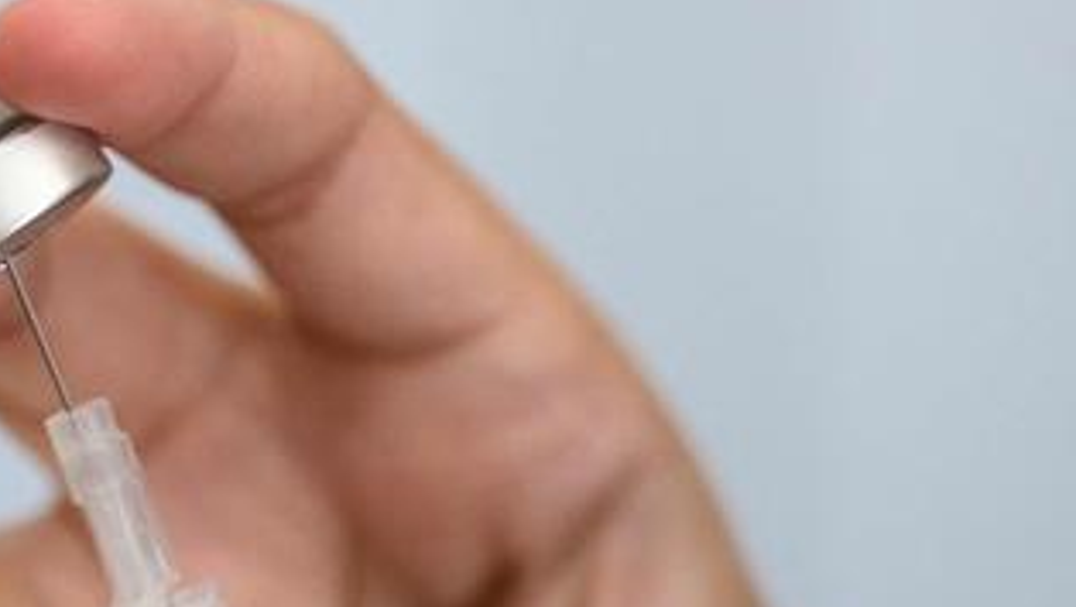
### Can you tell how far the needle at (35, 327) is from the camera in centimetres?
27 centimeters

